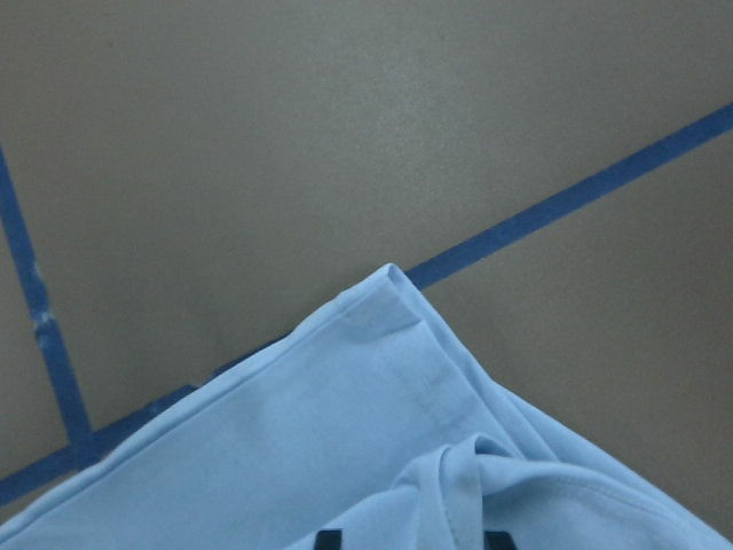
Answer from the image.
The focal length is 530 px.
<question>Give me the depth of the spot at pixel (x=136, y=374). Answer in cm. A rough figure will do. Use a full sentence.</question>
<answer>The z-distance from the camera to the spot at pixel (x=136, y=374) is 21 cm.</answer>
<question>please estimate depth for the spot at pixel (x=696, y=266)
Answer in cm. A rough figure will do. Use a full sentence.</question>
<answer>The camera is separated from the spot at pixel (x=696, y=266) by 20 cm.</answer>
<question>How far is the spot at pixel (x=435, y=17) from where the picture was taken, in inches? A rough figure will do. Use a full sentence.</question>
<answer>In this image, the depth of the spot at pixel (x=435, y=17) is roughly 10 in.</answer>
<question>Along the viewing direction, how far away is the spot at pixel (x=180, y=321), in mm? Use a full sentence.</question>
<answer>Measured from the camera, the spot at pixel (x=180, y=321) is 219 mm away.</answer>
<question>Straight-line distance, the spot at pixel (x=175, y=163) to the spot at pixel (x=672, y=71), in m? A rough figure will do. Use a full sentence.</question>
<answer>From the spot at pixel (x=175, y=163) to the spot at pixel (x=672, y=71) it is 0.23 m.</answer>
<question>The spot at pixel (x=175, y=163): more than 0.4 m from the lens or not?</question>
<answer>No.</answer>
